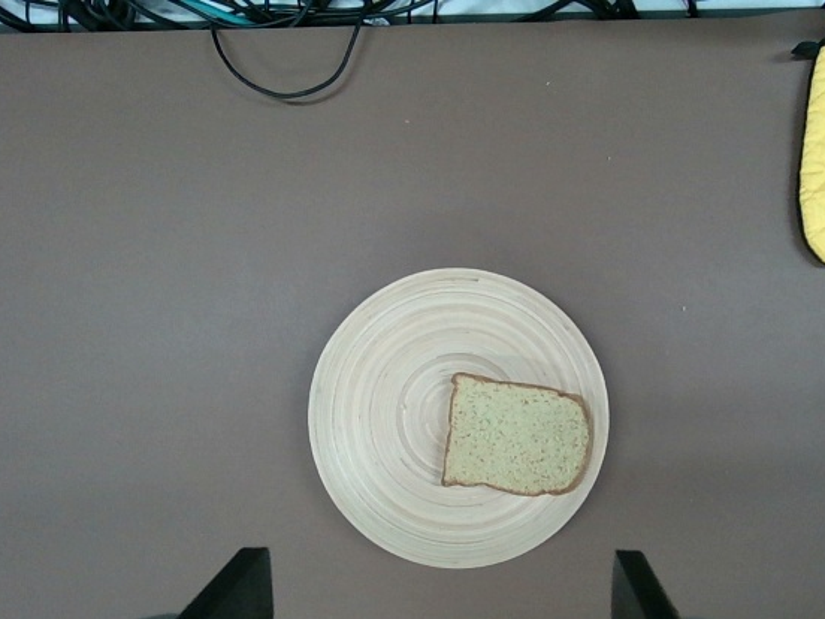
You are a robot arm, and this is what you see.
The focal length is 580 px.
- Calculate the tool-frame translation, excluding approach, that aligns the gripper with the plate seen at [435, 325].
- Left by 3.5 cm; up by 6.5 cm
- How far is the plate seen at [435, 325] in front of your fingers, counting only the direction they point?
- About 44.4 cm
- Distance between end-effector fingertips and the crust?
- About 43.8 cm
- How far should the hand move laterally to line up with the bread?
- Right by 5.1 cm
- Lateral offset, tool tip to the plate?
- Left by 3.5 cm
